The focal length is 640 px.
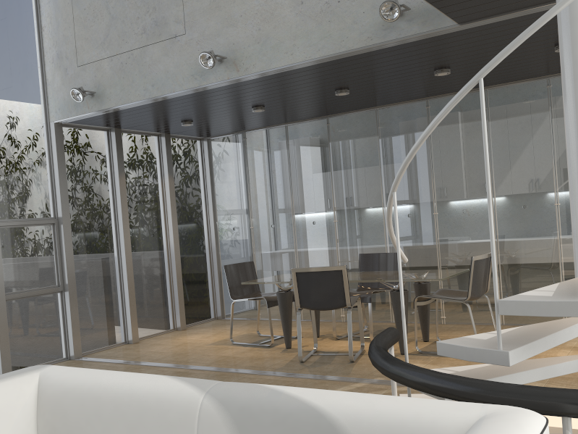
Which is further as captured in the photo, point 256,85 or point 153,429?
point 256,85

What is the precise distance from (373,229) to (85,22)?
164 inches

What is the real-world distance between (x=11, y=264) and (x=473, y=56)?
5027 millimetres

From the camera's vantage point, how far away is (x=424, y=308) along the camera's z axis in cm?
672

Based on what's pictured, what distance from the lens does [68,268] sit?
7.14 metres

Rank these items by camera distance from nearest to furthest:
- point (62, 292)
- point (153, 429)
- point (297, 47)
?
point (153, 429), point (297, 47), point (62, 292)

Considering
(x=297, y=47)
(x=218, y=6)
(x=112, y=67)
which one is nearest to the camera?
(x=297, y=47)

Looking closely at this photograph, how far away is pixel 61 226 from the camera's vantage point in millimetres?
7139

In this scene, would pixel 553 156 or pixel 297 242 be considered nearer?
pixel 553 156

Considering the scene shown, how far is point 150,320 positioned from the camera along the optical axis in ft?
27.4

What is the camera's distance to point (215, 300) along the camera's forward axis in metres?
9.50

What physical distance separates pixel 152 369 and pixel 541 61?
190 inches

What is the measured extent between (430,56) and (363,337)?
2822 mm

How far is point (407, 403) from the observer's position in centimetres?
221

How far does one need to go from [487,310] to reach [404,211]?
152 centimetres

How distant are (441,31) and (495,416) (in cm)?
352

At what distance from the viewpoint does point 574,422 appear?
3.98 metres

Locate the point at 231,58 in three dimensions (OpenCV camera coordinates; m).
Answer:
(-0.52, -1.43, 5.83)

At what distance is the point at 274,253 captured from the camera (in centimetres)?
894

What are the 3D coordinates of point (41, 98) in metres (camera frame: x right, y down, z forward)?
(-2.79, -1.33, 7.16)

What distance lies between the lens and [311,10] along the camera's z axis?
17.7 ft

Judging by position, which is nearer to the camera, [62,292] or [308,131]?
[62,292]

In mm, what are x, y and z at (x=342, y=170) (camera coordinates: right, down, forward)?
(688, -596, 8342)
